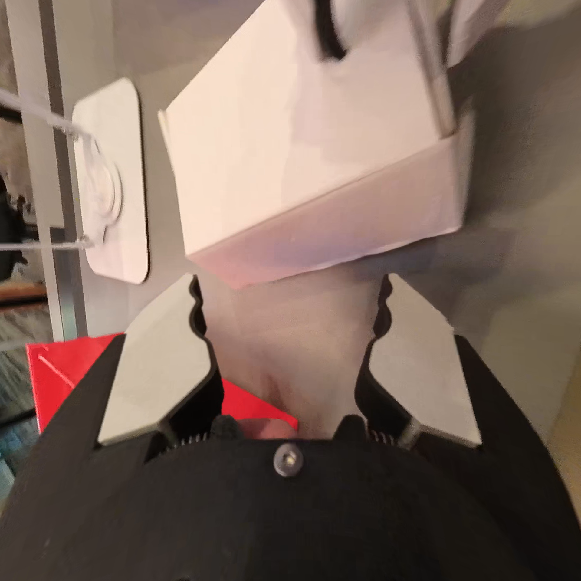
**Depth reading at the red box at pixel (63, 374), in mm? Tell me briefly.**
Roughly 212 mm from the viewpoint.

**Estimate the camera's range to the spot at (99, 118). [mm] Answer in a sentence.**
I'd say 303 mm.

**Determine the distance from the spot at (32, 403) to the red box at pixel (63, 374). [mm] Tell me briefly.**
Close to 5128 mm.

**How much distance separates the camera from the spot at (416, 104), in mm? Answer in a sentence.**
The depth is 87 mm.

